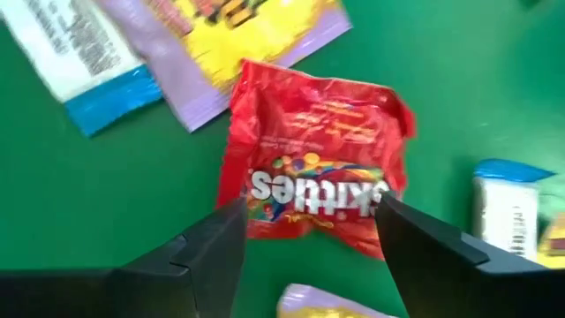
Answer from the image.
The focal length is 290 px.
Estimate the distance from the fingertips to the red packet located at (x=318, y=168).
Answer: The red packet located at (x=318, y=168) is 0.016 m away.
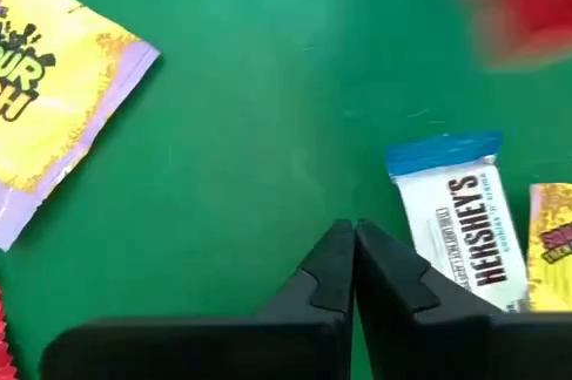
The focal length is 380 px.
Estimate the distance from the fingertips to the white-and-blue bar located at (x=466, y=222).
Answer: The white-and-blue bar located at (x=466, y=222) is 0.032 m away.
